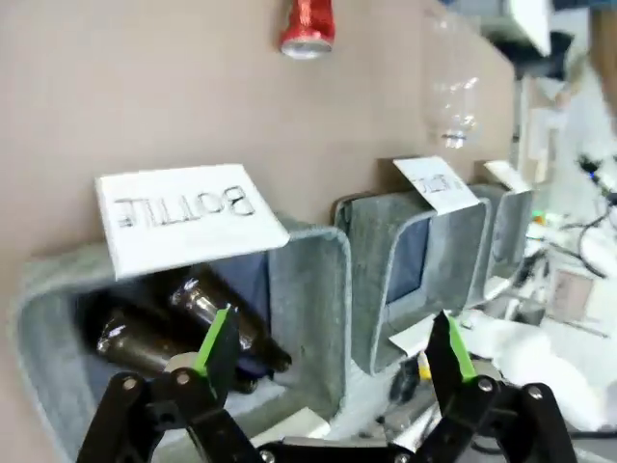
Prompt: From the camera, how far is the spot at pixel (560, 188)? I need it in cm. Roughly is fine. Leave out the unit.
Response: 236

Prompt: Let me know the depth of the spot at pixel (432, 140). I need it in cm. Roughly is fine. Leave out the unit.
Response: 55

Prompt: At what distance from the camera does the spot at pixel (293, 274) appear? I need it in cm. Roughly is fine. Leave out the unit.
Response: 38

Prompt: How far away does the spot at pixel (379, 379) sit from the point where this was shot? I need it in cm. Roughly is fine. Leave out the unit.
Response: 93

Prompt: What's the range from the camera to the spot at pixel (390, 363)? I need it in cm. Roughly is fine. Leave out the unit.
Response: 46

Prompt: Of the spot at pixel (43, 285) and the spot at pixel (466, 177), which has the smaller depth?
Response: spot at pixel (43, 285)

